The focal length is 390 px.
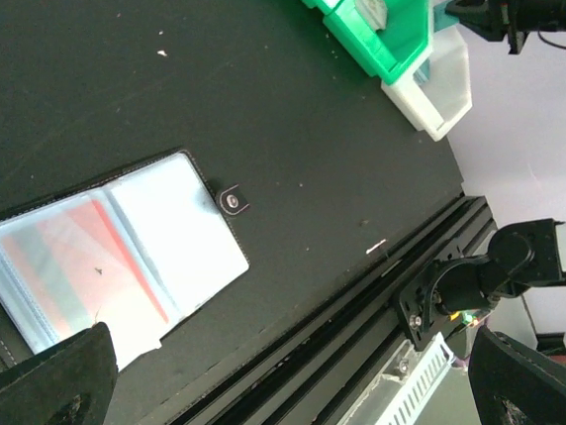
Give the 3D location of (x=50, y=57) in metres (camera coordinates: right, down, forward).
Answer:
(-0.139, -0.093, 0.234)

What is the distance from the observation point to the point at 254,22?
37.5 centimetres

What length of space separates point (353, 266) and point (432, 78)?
0.379 m

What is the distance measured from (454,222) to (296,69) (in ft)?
1.143

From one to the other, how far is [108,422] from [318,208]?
0.236m

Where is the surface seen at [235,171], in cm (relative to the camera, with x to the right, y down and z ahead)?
(-3.7, -3.2, 31.0)

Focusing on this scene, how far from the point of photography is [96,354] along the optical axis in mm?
87

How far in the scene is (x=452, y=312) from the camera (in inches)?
17.83

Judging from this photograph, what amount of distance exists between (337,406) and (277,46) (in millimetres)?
339

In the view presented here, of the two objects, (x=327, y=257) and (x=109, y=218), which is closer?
(x=109, y=218)

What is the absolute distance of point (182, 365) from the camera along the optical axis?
0.239 m

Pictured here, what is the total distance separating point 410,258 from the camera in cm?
47.7

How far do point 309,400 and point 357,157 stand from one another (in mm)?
259

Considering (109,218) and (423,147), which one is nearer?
(109,218)

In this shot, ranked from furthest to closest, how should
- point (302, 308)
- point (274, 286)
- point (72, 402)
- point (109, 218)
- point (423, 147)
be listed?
point (423, 147), point (302, 308), point (274, 286), point (109, 218), point (72, 402)

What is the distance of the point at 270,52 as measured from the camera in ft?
1.246

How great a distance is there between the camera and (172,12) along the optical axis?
12.10 inches

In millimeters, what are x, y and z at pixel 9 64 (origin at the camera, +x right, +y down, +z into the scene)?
(-152, -82, 218)

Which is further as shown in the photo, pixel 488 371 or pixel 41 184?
pixel 41 184

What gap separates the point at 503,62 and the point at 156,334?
0.671 m

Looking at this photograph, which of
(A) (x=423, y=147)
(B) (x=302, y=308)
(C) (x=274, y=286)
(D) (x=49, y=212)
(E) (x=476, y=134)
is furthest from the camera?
(E) (x=476, y=134)

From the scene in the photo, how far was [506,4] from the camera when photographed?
44.0 centimetres

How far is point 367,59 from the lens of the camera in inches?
18.41
